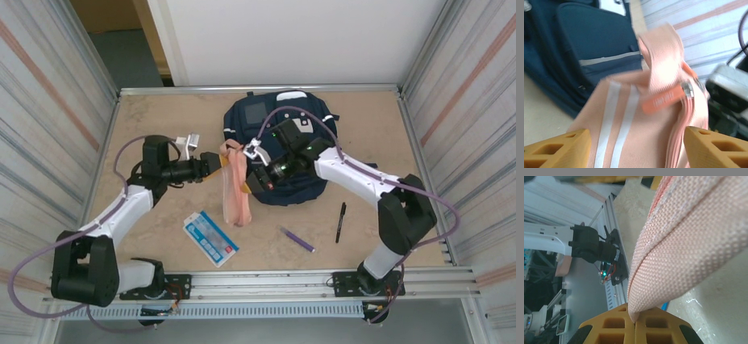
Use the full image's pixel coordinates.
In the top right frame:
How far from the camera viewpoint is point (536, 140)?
194 mm

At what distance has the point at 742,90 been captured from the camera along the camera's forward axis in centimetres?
10.5

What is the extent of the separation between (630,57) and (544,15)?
0.649 feet

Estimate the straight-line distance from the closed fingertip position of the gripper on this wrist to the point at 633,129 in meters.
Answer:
0.011

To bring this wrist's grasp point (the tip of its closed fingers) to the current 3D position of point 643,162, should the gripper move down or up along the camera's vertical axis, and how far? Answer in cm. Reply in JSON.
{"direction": "down", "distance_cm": 2.8}

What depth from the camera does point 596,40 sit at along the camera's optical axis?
0.257 meters

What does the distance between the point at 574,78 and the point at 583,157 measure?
0.158 metres

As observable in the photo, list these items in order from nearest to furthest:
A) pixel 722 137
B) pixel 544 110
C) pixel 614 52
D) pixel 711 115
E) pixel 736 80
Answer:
pixel 722 137, pixel 736 80, pixel 711 115, pixel 544 110, pixel 614 52

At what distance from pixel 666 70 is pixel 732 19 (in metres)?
0.733

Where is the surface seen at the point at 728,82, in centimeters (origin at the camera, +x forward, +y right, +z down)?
(10.9, 7.5, -0.1)

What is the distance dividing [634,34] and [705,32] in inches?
18.18

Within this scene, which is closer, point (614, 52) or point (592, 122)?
point (592, 122)

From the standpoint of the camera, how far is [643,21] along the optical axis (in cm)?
70.8

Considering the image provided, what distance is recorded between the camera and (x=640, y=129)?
0.343ft

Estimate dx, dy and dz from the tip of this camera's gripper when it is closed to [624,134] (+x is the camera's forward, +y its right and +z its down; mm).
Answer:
(10, -10, 3)

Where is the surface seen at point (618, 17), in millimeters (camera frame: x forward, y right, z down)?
(346, -41, -168)

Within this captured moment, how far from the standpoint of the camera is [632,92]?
0.100m

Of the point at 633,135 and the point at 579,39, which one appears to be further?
the point at 579,39

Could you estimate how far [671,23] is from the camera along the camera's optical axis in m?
0.745

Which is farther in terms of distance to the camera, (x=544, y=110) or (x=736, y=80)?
(x=544, y=110)

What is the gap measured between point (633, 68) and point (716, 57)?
52.3 centimetres

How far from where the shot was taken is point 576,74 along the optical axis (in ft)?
0.709

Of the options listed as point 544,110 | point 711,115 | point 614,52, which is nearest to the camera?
point 711,115

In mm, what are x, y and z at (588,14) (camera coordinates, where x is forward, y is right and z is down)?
(253, -85, -128)

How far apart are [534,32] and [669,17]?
0.709 metres

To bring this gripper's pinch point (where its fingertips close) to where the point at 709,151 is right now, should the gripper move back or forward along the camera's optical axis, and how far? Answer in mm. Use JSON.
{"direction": "back", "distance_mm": 30}

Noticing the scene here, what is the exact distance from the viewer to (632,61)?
1.177 ft
